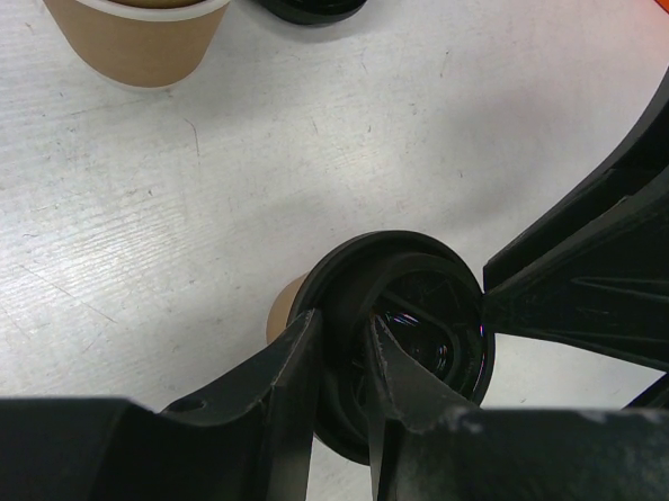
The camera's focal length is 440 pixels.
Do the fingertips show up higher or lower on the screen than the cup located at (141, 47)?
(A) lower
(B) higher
(A)
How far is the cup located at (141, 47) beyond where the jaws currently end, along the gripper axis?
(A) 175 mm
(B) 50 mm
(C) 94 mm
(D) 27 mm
(C)
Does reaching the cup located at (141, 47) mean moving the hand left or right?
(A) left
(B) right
(A)
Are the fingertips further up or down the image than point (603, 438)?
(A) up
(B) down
(A)
